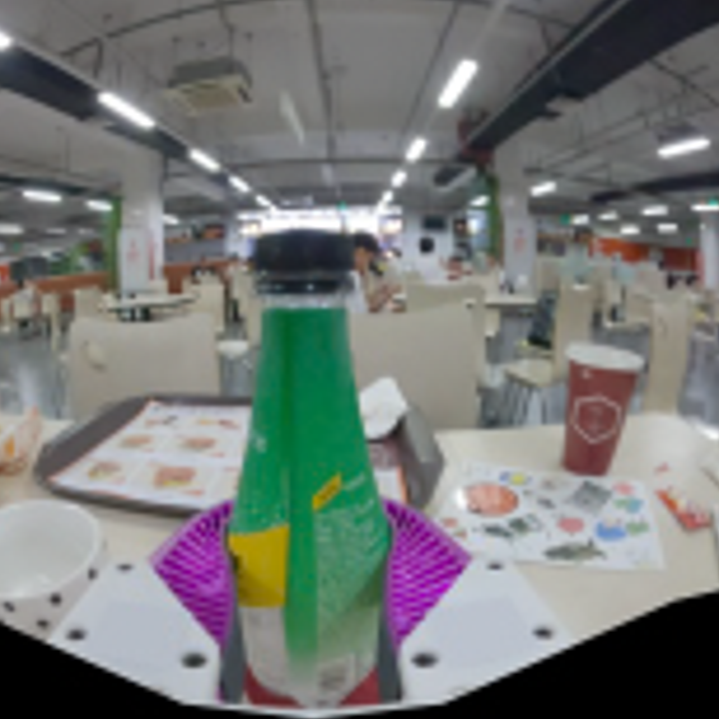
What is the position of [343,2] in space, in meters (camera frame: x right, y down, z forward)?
(-0.031, -3.382, 2.726)

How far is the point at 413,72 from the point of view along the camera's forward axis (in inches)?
161.70

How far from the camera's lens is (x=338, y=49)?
3.604 m

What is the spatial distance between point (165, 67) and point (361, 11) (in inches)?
95.02

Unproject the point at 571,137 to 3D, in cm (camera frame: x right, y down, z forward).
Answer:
(352.2, -346.4, 512.8)

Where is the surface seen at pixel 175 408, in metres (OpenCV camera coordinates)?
(-0.268, 0.074, 0.551)

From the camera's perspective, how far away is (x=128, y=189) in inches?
226.65

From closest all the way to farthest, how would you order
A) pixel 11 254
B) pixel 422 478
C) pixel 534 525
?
pixel 534 525 < pixel 422 478 < pixel 11 254

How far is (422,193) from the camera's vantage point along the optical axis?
759.3 cm

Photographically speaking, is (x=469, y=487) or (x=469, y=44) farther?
(x=469, y=44)

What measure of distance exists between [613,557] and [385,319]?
56.8 cm

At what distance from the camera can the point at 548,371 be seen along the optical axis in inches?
72.65

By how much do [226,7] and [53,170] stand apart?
4964 mm

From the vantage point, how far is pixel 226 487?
350 mm

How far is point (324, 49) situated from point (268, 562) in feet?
16.340

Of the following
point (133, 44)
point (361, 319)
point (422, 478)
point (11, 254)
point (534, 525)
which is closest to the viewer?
point (534, 525)

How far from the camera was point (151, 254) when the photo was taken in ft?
20.142

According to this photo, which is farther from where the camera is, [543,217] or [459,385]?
[543,217]

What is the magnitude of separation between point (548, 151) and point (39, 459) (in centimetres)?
766.6

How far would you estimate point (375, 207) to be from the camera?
7.730 metres

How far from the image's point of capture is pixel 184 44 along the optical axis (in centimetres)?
309.3

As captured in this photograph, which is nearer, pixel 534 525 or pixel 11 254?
pixel 534 525

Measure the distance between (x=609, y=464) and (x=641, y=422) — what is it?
0.639 feet
